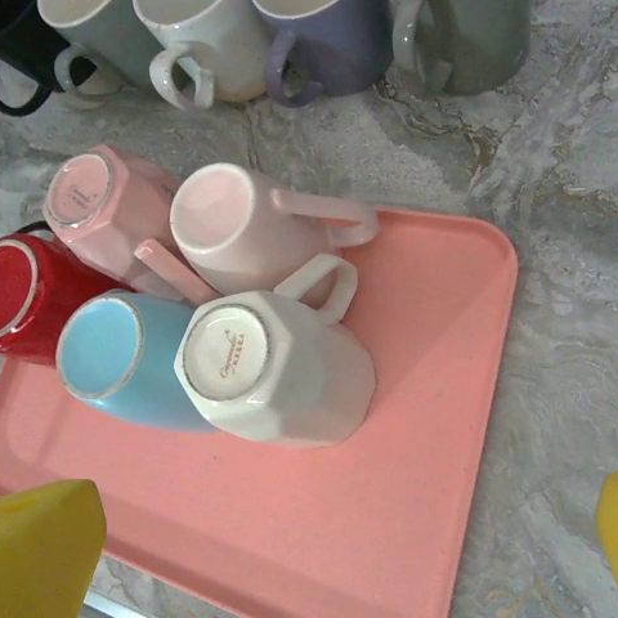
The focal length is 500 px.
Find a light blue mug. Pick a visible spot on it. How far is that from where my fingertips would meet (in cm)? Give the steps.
Where the fingertips would meet: at (351, 500), depth ~ 9.3 cm
Light blue mug: at (119, 341), depth ~ 26.3 cm
Ahead = object depth - fingertip depth = 26.3 - 9.3 = 17.0 cm
Right of the fingertips ~ -12.0 cm
Down from the fingertips ~ -1.8 cm
Total distance = sqrt(ahead**2 + right**2 + down**2) = sqrt(17.0**2 + (-12.0)**2 + (-1.8)**2) = 20.9 cm
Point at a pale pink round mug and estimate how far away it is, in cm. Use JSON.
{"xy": [245, 231], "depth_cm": 25.8}
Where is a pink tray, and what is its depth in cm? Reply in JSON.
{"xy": [348, 531], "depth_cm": 29.9}
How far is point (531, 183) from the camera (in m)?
0.326
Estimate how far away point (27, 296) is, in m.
0.316
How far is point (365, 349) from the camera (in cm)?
32.0
